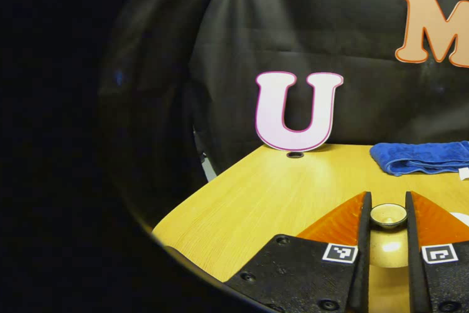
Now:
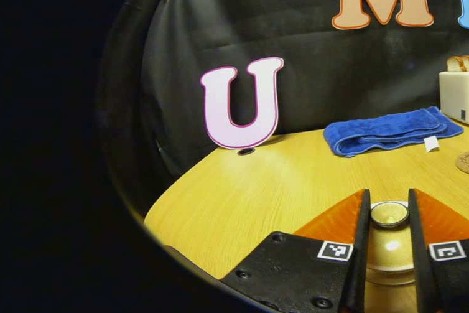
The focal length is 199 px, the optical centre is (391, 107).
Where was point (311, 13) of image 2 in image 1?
[377, 40]
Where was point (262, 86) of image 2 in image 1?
[320, 99]
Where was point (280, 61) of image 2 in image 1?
[340, 79]
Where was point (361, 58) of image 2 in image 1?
[413, 89]
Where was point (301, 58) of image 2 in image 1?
[360, 79]
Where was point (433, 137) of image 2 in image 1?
[466, 169]
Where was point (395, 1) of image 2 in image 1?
[451, 41]
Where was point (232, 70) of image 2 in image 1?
[292, 77]
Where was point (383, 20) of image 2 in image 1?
[438, 58]
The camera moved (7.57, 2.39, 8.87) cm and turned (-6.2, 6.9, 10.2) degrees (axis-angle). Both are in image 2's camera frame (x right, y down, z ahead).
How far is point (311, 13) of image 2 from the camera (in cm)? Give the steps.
Match in image 1: (377, 40)
Lens distortion: too large to triangulate
Estimated depth ~ 56.2 cm
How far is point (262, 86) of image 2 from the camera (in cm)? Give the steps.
Match in image 1: (320, 99)
Lens distortion: too large to triangulate
Estimated depth ~ 54.6 cm
